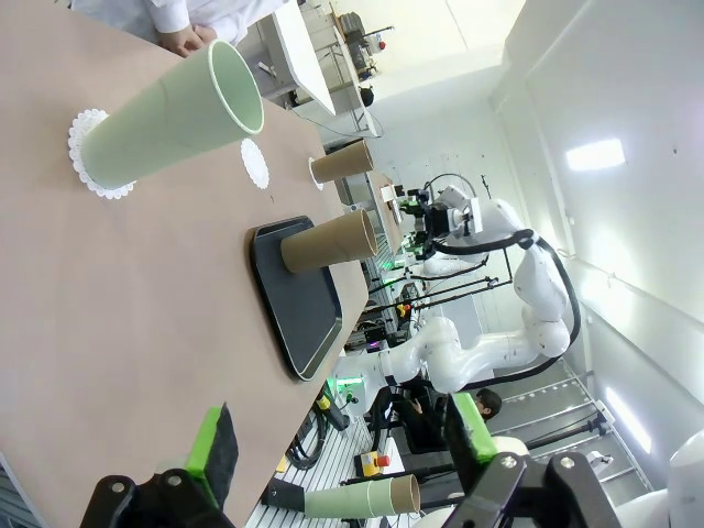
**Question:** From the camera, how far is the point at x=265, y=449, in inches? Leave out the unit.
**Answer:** 18.7

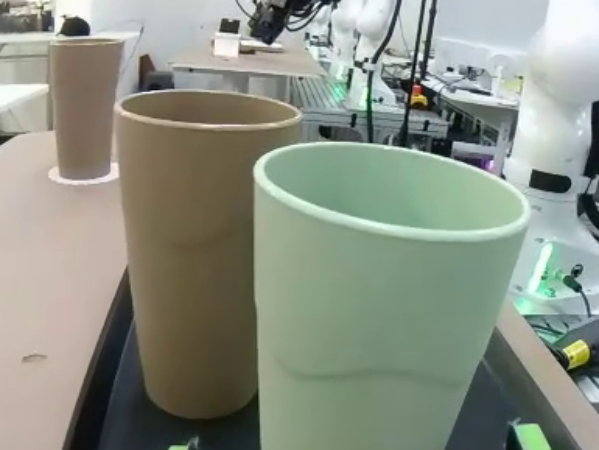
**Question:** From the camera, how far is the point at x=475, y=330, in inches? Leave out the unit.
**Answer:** 6.0

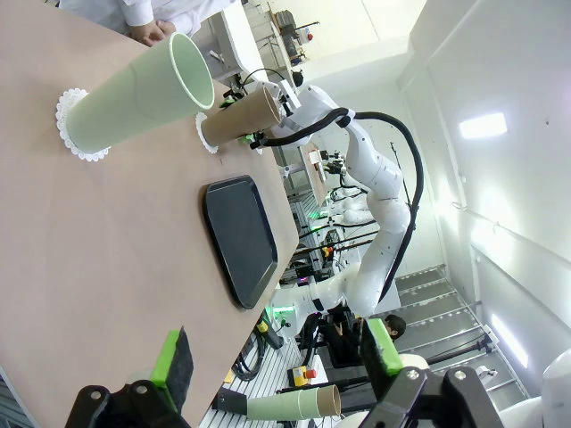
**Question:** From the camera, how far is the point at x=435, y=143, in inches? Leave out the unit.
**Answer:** 164.7

